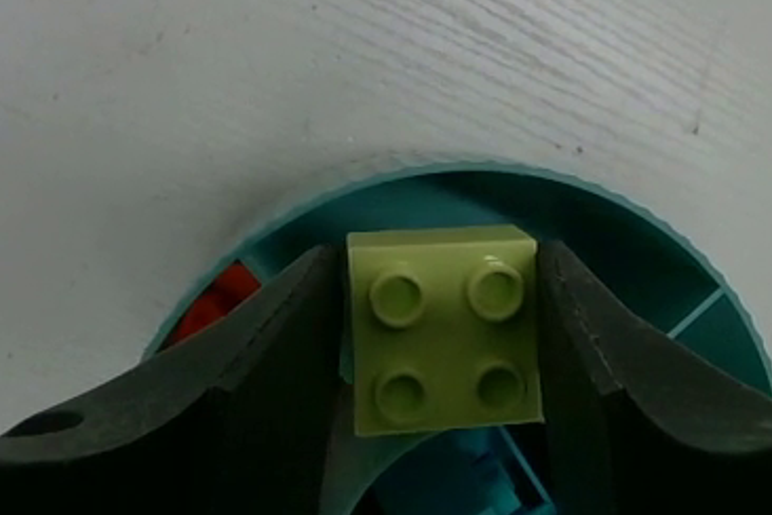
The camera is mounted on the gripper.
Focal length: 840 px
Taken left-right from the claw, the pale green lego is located 1 millimetre right.
